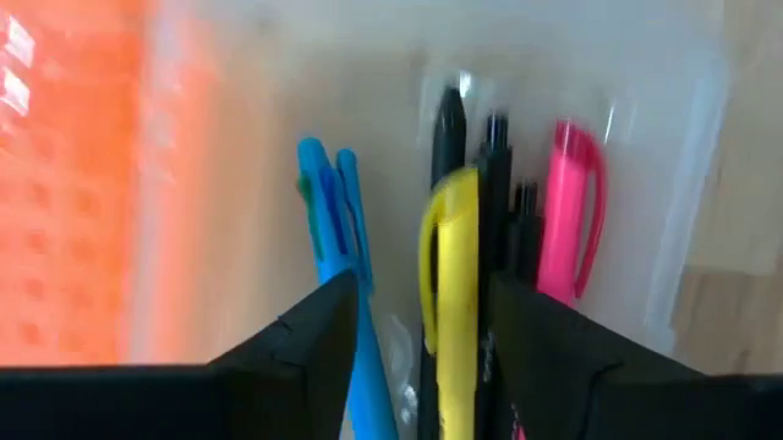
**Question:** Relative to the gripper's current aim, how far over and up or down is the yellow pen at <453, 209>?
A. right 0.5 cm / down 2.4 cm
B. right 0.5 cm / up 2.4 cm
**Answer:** B

